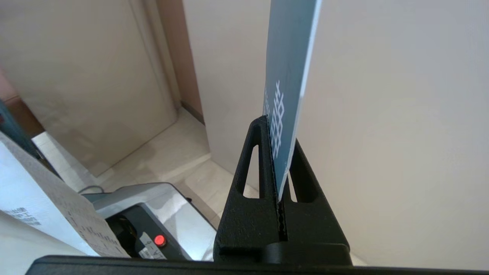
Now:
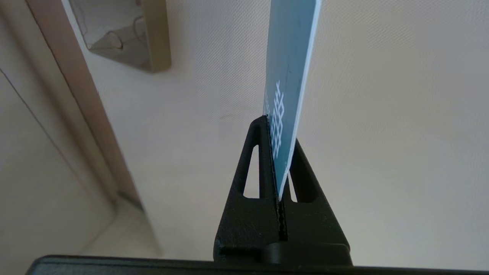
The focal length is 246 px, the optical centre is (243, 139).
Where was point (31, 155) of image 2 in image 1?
[124, 36]
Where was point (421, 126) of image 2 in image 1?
out of view
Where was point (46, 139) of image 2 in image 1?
[134, 27]
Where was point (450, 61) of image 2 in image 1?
out of view
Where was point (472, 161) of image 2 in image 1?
out of view
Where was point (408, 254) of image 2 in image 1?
[364, 26]
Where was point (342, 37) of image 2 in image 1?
out of view
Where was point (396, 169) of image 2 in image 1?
out of view
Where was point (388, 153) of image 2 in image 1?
out of view
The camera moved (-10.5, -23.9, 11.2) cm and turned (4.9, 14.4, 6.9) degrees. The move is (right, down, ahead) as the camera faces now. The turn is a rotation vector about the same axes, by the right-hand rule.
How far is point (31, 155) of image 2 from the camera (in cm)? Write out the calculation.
Same point in image 1: (124, 36)
Lens distortion: small
Corrected for the turn = (124, 36) rotated by (-4.9, -14.4, -6.9) degrees = (28, 65)
Disparity in y = 65 - 155 = -90 px
Pixels from centre = 65 - 139 = -74 px
Depth = (focal length * move down - pixels from centre * move ahead) / disparity = (246 * (-23.9) - (-74) * 11.2) / (-90) = (-5879.4 - (-828.8)) / (-90) = -5050.6 / (-90) = 56.1 cm
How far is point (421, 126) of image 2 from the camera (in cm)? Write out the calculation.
Same point in image 1: out of view, so can't triangulate
Estimated depth ~ 14.4 cm
